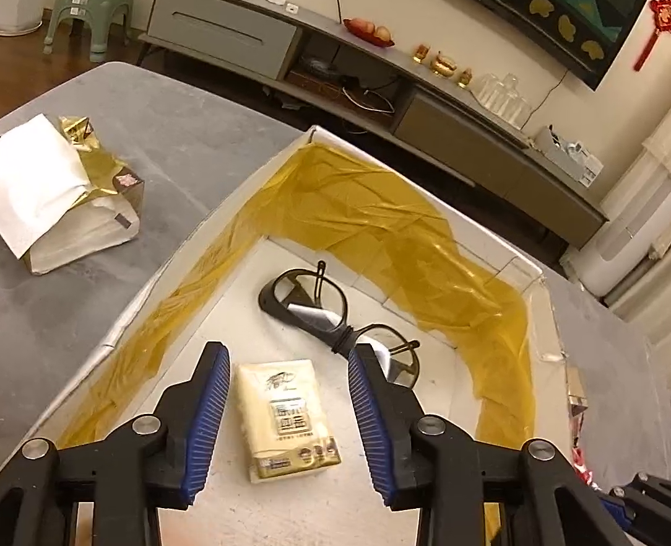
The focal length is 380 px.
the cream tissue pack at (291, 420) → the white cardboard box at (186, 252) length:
0.120 m.
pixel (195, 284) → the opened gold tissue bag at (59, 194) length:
0.119 m.
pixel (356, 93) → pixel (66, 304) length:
1.478 m.
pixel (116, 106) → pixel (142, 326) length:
0.371 m.
